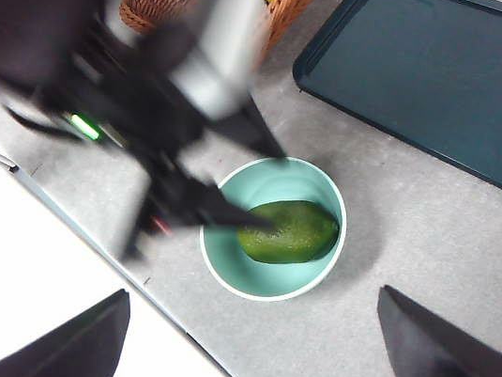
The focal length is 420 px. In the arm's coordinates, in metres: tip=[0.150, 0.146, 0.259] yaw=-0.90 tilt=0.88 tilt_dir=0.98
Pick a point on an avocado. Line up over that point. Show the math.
Avocado: at (304, 235)
Spot straight below the gripper: (361, 367)
Offset right in the image ≈ -0.028 m
Offset up in the image ≈ 0.092 m
Image right, in the arm's axes = (cos(yaw), sin(yaw)) = (cos(-0.90), sin(-0.90)) = (0.622, -0.783)
Image up, in the arm's axes = (-sin(yaw), cos(yaw)) = (0.783, 0.622)
Move = offset right × image right + offset up × image up = -0.028 × (0.622, -0.783) + 0.092 × (0.783, 0.622) = (0.055, 0.079) m
Goal = tip + move = (0.150, 0.146) + (0.055, 0.079) = (0.205, 0.225) m
Length of the move = √(0.055² + 0.079²) = 0.096 m
Lined up before moving (within 0.02 m)? 0.096 ≥ 0.02, so no
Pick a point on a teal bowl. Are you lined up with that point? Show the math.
Teal bowl: at (266, 180)
Spot straight below the gripper: (361, 367)
Offset right in the image ≈ -0.062 m
Offset up in the image ≈ 0.152 m
Image right, in the arm's axes = (cos(yaw), sin(yaw)) = (cos(-0.90), sin(-0.90)) = (0.622, -0.783)
Image up, in the arm's axes = (-sin(yaw), cos(yaw)) = (0.783, 0.622)
Move = offset right × image right + offset up × image up = -0.062 × (0.622, -0.783) + 0.152 × (0.783, 0.622) = (0.080, 0.143) m
Goal = tip + move = (0.150, 0.146) + (0.080, 0.143) = (0.230, 0.289) m
Length of the move = √(0.080² + 0.143²) = 0.164 m
Lined up (within 0.02 m)? 0.164 ≥ 0.02, so no
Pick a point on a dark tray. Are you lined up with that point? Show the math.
Dark tray: at (439, 64)
Spot straight below the gripper: (361, 367)
Offset right in the image ≈ 0.100 m
Offset up in the image ≈ 0.261 m
Image right, in the arm's axes = (cos(yaw), sin(yaw)) = (cos(-0.90), sin(-0.90)) = (0.622, -0.783)
Image up, in the arm's axes = (-sin(yaw), cos(yaw)) = (0.783, 0.622)
Move = offset right × image right + offset up × image up = 0.100 × (0.622, -0.783) + 0.261 × (0.783, 0.622) = (0.267, 0.084) m
Goal = tip + move = (0.150, 0.146) + (0.267, 0.084) = (0.417, 0.230) m
Length of the move = √(0.267² + 0.084²) = 0.280 m
Lined up (within 0.02 m)? 0.280 ≥ 0.02, so no
